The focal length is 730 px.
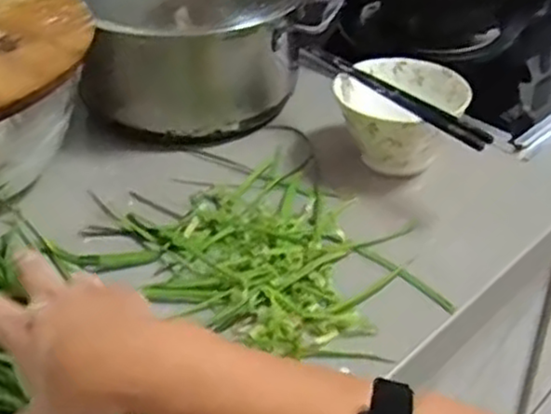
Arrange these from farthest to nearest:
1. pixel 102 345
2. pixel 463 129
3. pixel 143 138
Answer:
pixel 143 138 > pixel 463 129 > pixel 102 345

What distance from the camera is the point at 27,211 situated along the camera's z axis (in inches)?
25.57

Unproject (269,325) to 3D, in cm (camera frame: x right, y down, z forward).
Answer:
(-0.3, 8.3, 52.5)

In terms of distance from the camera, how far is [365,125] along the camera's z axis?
0.645m

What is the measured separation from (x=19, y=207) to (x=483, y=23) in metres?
0.599

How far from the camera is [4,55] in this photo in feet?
1.891

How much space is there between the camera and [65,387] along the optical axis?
381mm

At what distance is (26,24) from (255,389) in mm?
403

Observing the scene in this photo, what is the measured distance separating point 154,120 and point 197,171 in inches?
2.73

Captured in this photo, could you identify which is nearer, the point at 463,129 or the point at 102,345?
the point at 102,345

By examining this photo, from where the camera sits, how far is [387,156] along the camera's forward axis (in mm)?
660

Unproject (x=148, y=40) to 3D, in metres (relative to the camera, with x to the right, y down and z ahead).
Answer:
(-0.115, -0.152, 0.674)

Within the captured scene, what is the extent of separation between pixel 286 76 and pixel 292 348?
0.342m

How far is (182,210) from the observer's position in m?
0.657

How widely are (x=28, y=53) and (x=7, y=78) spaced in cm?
3.9

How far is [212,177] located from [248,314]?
0.622ft

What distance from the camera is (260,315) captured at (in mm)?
530

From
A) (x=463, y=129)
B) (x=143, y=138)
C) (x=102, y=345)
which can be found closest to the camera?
(x=102, y=345)

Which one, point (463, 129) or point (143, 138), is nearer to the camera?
point (463, 129)

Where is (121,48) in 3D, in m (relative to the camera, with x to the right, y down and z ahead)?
(-0.141, -0.147, 0.684)

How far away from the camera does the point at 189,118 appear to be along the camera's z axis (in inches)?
28.02

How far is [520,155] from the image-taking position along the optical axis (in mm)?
699
